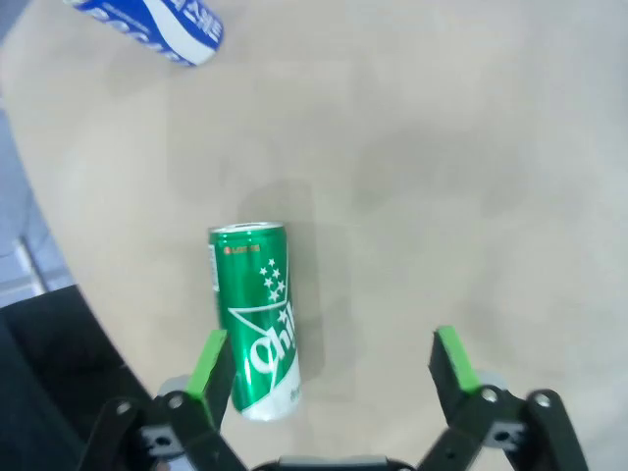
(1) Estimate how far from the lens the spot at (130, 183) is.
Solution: The camera is separated from the spot at (130, 183) by 0.274 m.
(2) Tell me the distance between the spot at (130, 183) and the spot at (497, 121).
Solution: The distance from the spot at (130, 183) to the spot at (497, 121) is 0.293 m.
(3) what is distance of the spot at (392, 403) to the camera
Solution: Looking through the camera, the spot at (392, 403) is about 0.253 m away.
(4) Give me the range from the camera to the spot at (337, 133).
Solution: The photo places the spot at (337, 133) at a depth of 0.240 m.
